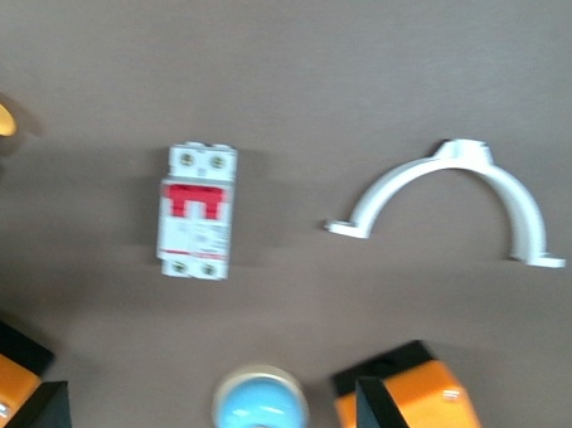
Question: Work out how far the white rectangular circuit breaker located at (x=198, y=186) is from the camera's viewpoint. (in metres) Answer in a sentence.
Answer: From where the picture was taken, the white rectangular circuit breaker located at (x=198, y=186) is about 0.258 m away.

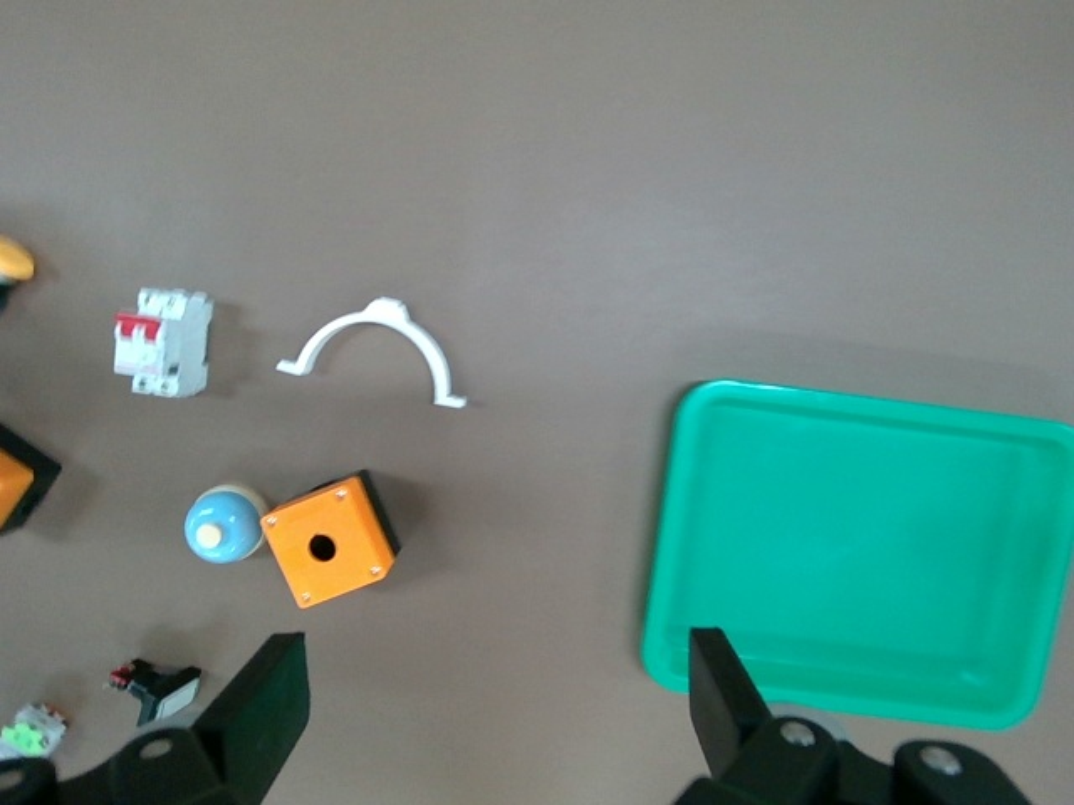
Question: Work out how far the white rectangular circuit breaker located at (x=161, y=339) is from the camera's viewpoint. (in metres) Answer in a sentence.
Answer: From where the picture was taken, the white rectangular circuit breaker located at (x=161, y=339) is about 0.469 m away.

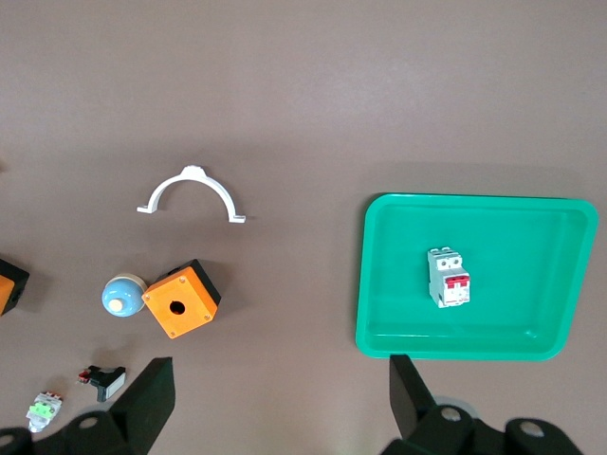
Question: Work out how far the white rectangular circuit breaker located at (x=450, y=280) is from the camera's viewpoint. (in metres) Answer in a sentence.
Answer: From where the picture was taken, the white rectangular circuit breaker located at (x=450, y=280) is about 0.498 m away.

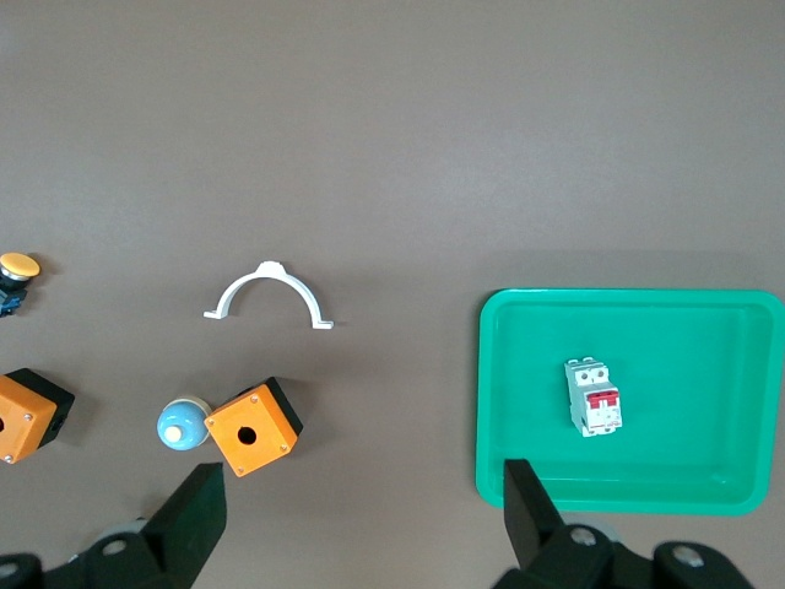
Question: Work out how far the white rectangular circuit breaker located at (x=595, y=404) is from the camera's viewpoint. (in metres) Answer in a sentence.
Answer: From where the picture was taken, the white rectangular circuit breaker located at (x=595, y=404) is about 0.497 m away.

